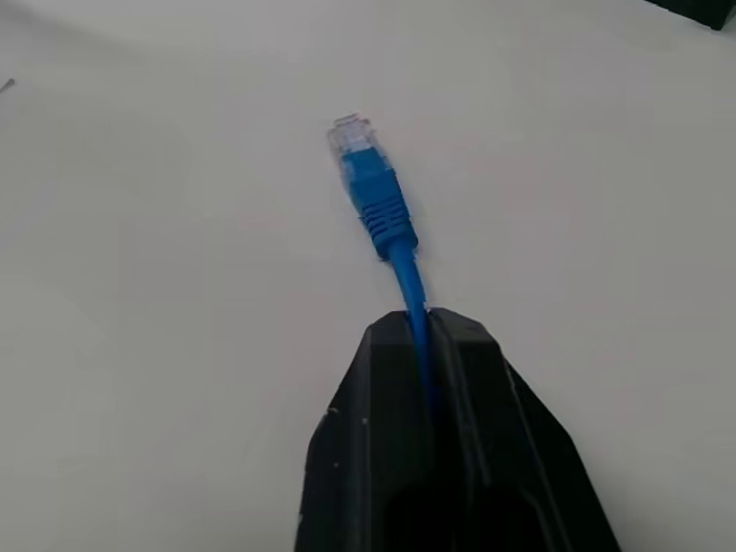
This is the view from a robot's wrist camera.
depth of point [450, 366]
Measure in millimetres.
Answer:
Its depth is about 73 mm.
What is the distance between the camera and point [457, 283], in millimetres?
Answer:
Around 117 mm.
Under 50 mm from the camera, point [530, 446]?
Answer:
no
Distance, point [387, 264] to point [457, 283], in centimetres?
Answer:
Straight line: 1.6 cm.
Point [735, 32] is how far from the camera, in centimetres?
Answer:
The depth is 18.8 cm.
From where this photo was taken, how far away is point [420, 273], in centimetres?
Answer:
Approximately 11.8 cm.
